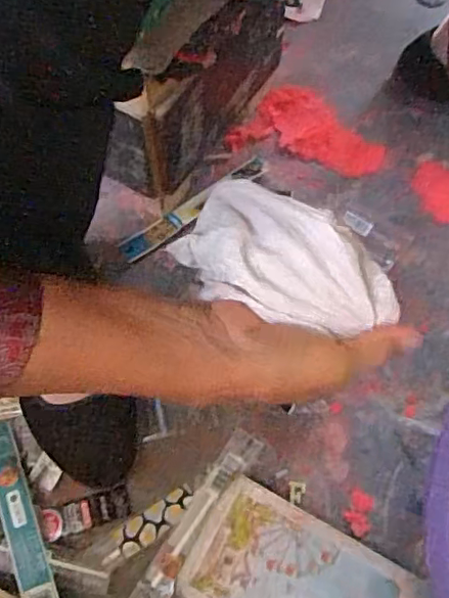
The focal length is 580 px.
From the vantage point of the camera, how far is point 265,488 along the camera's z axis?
0.46 metres

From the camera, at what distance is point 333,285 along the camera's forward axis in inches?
12.18

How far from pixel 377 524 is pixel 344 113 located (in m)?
0.40

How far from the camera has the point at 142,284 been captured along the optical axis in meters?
0.54

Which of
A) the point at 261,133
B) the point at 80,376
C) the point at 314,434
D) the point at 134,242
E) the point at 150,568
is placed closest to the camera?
the point at 80,376

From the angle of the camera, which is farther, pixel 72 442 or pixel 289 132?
pixel 289 132

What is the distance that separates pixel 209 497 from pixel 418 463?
0.17 m

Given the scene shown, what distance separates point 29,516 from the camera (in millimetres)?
440

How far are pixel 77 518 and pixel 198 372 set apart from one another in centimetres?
23.7

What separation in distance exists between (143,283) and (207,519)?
215mm

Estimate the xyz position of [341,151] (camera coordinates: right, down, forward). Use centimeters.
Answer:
(11.7, -15.1, 59.3)

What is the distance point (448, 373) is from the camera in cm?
51.1

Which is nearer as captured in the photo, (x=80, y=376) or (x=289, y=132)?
(x=80, y=376)

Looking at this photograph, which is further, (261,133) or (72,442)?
(261,133)

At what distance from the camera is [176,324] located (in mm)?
294

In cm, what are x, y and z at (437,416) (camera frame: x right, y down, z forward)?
(17.3, 9.6, 49.8)

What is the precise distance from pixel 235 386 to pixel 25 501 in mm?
248

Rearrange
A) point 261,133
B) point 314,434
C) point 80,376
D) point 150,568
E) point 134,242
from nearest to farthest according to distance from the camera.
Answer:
point 80,376, point 150,568, point 314,434, point 134,242, point 261,133

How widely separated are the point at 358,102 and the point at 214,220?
0.37 metres

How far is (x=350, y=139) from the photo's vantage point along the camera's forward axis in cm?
59.8

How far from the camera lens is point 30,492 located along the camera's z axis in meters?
0.45

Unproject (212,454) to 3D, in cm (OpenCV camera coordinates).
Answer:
(-1.2, 12.4, 47.1)

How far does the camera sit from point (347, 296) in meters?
0.31
